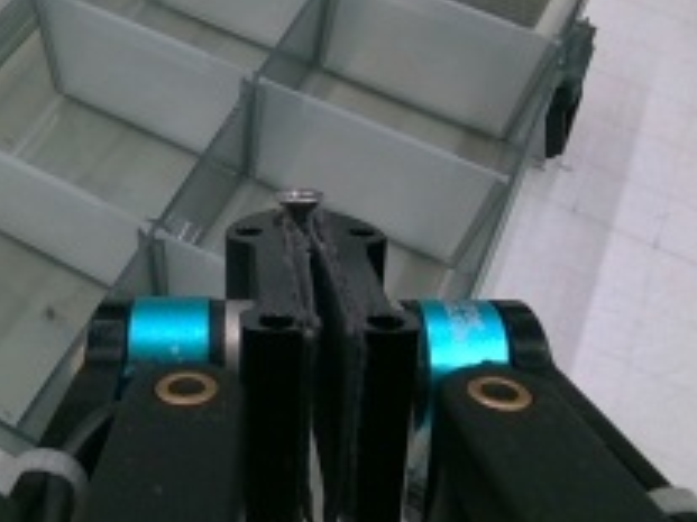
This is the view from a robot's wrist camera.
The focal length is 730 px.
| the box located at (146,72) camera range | 18.6 cm |
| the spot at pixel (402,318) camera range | 7.8 cm |
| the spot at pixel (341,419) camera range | 7.9 cm |
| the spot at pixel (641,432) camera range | 19.3 cm |
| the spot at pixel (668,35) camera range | 26.8 cm |
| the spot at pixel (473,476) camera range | 6.5 cm |
